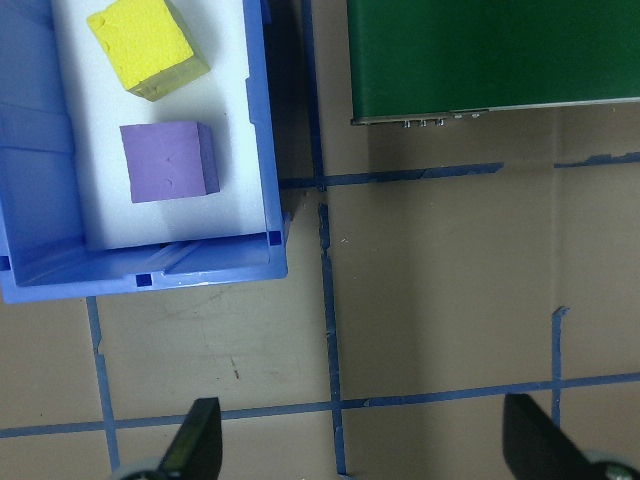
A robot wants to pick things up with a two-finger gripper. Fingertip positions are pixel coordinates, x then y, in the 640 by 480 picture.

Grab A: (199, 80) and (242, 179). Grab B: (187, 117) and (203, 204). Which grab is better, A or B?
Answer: B

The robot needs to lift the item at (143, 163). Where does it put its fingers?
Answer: [[134, 121], [198, 208]]

